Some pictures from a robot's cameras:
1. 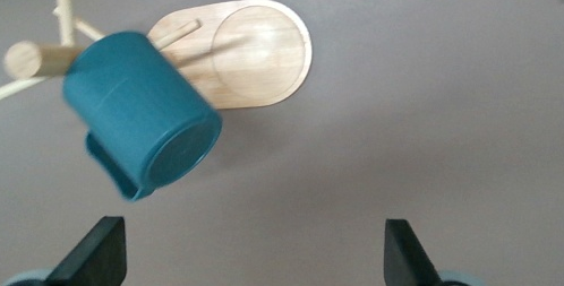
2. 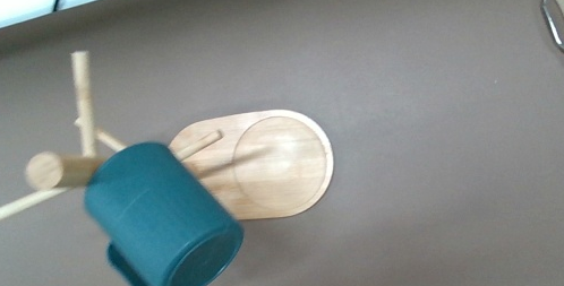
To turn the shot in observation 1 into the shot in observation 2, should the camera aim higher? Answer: yes
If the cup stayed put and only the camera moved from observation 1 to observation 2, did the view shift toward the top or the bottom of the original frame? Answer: the top
